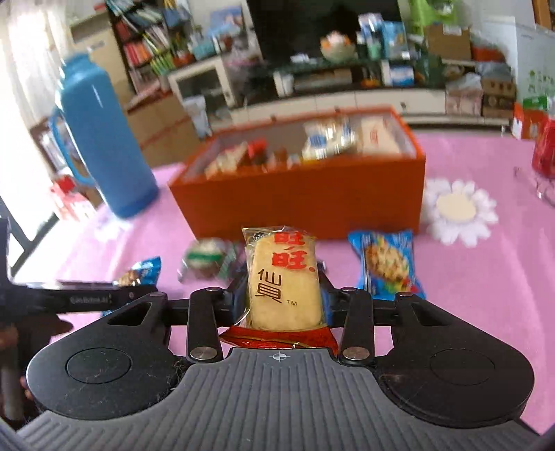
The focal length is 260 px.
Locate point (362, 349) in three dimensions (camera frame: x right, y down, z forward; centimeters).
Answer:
(2.1, 3.5, 5.9)

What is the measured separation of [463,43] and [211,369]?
1.864 m

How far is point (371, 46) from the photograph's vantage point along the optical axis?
1.247 metres

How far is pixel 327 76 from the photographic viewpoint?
1442mm

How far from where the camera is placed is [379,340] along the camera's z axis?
0.193m

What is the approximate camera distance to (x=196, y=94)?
5.668ft

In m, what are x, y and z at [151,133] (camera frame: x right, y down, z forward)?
(-0.804, -0.509, 1.376)

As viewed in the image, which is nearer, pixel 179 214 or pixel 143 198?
pixel 179 214

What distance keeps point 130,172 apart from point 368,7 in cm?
170.7

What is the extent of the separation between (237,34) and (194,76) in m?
0.484

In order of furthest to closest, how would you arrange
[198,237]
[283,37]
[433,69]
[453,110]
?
1. [283,37]
2. [453,110]
3. [433,69]
4. [198,237]

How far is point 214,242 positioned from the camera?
0.318m

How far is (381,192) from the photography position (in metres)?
0.245

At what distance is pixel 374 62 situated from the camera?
4.224 ft

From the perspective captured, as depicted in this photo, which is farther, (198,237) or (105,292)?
(198,237)

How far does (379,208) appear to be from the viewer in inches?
10.16

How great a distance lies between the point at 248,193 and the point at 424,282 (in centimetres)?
20.5
